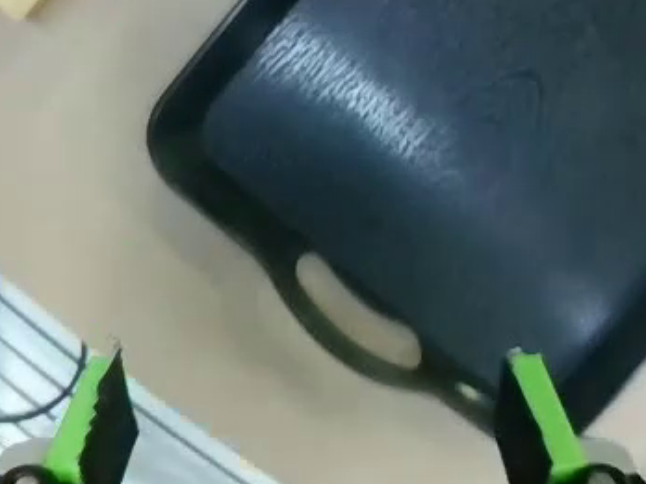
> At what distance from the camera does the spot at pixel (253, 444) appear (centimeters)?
Somewhere near 37.6 cm.
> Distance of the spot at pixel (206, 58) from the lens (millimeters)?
It's 296 mm away.
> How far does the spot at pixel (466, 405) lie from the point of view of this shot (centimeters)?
Estimated at 35.1 cm.
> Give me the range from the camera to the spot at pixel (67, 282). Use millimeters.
Maybe 347 mm.
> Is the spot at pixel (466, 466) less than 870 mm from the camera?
Yes.
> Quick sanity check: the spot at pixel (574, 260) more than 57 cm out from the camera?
No.
